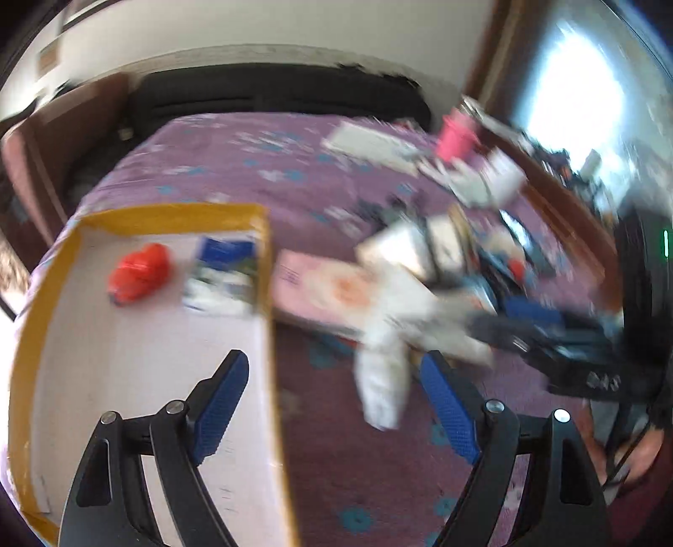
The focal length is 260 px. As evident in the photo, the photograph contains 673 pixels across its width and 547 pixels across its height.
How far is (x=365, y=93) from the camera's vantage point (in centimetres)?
121.6

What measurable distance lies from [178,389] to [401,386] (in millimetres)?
156

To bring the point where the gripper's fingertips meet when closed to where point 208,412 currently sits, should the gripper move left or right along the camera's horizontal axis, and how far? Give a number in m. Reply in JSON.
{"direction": "left", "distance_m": 0.041}

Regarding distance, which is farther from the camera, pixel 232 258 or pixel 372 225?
pixel 372 225

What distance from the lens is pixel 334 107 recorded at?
1229 millimetres

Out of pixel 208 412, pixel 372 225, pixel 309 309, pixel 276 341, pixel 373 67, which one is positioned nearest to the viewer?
pixel 208 412

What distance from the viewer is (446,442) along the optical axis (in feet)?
0.536

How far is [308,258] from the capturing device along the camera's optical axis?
19.7cm

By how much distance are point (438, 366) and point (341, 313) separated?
0.092m

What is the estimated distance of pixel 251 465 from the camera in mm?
131

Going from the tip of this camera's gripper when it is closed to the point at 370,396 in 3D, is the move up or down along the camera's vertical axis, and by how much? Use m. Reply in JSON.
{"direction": "down", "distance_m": 0.041}

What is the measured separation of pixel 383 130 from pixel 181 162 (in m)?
0.492

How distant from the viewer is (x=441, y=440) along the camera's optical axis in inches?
6.48

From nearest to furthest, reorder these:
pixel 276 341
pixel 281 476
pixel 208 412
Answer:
pixel 208 412, pixel 281 476, pixel 276 341

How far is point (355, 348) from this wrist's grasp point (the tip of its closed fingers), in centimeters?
7.9

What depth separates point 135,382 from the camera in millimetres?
140

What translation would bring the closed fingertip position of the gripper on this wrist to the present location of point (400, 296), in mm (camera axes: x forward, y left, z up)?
(42, -45, 25)

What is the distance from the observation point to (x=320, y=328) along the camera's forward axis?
0.610 feet

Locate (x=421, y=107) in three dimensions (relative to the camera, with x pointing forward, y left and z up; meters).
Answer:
(1.307, -0.551, 1.115)

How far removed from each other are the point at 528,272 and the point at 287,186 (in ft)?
1.144

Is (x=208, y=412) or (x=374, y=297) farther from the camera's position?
(x=374, y=297)

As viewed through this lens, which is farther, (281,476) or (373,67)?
(373,67)

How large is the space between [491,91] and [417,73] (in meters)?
0.543

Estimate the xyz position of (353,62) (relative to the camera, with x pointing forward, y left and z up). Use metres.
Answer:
(1.193, -0.118, 1.391)

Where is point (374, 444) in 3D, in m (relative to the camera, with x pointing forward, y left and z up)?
(0.157, -0.028, -0.116)

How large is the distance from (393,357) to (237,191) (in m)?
0.270

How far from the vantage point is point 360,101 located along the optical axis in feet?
4.057
